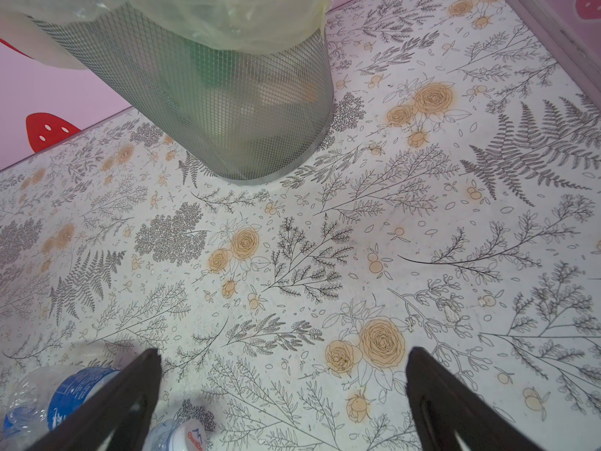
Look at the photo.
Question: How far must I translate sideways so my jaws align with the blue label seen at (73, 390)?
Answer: 21.9 cm left

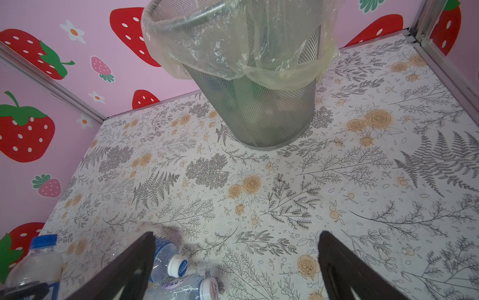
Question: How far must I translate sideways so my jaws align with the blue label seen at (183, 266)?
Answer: 9.7 cm left

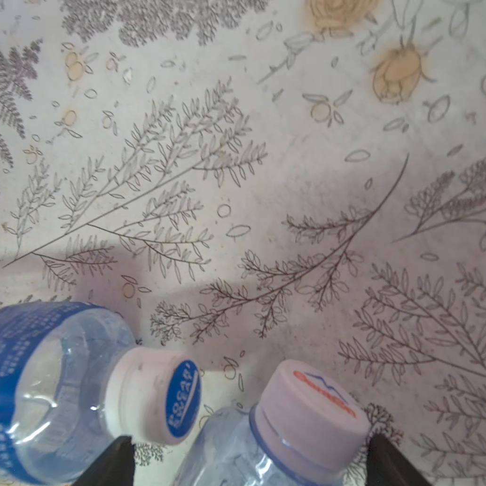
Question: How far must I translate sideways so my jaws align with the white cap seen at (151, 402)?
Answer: 3.3 cm left

